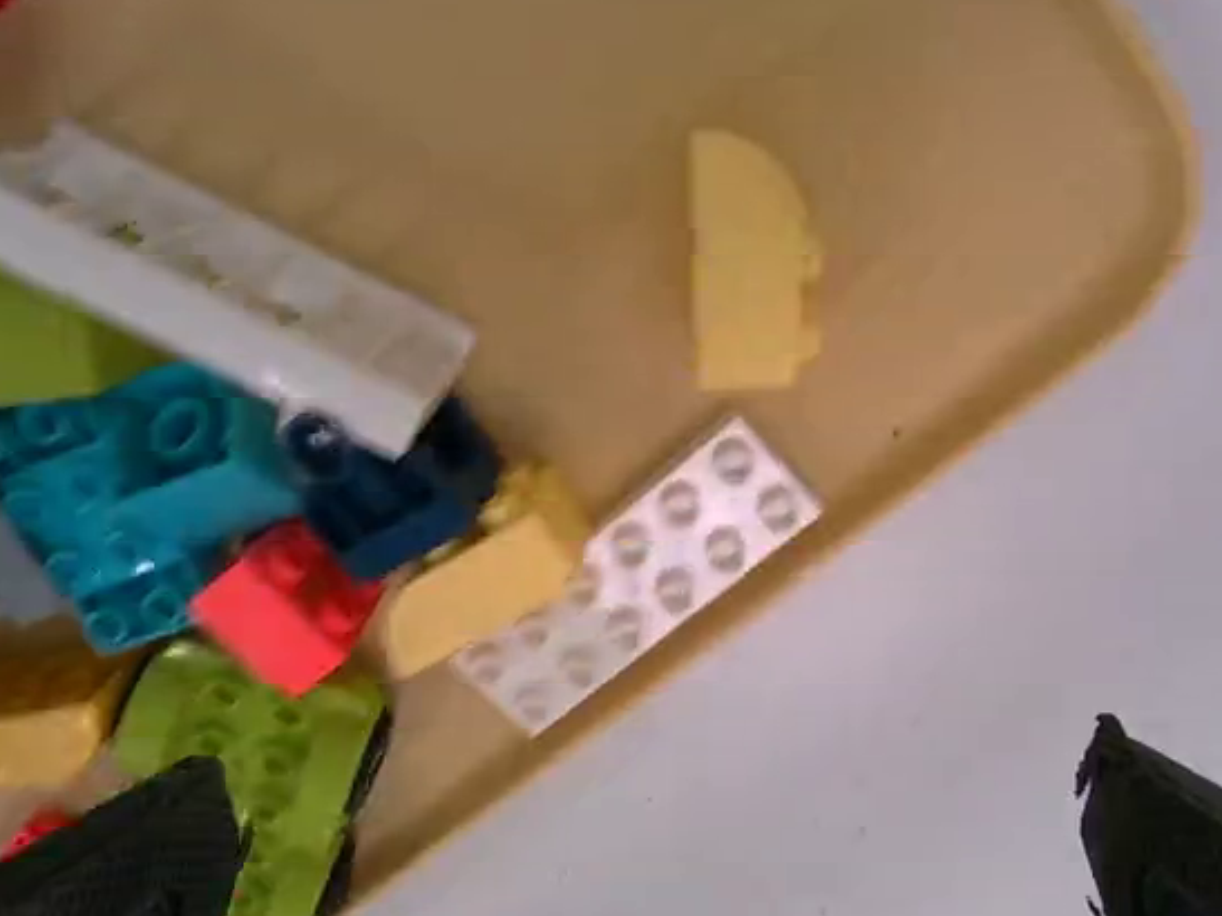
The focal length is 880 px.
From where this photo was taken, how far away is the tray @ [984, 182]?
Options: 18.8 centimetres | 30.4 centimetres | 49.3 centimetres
18.8 centimetres
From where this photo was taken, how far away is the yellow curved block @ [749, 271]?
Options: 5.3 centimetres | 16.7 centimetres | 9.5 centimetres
16.7 centimetres
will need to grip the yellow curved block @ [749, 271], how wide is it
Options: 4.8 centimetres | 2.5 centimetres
2.5 centimetres
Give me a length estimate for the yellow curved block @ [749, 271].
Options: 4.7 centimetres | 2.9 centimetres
4.7 centimetres
